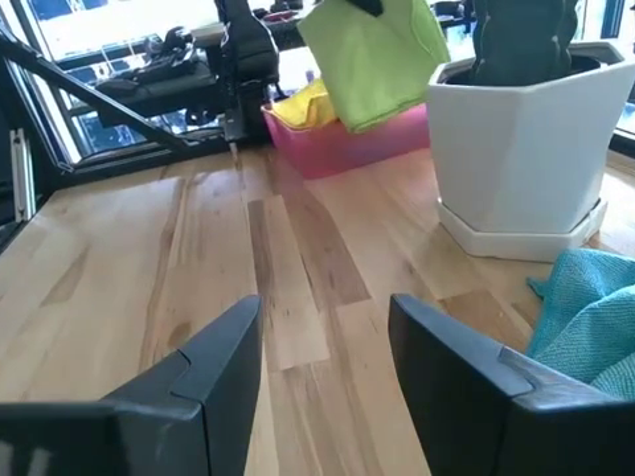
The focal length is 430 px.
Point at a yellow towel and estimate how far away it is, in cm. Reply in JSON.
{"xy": [303, 111], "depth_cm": 55.5}
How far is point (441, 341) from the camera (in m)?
0.077
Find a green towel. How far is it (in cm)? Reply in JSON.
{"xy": [380, 53], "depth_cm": 47.6}
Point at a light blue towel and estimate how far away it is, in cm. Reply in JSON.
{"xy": [618, 332], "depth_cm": 23.0}
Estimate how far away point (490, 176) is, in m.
0.306
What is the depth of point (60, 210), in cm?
61.6
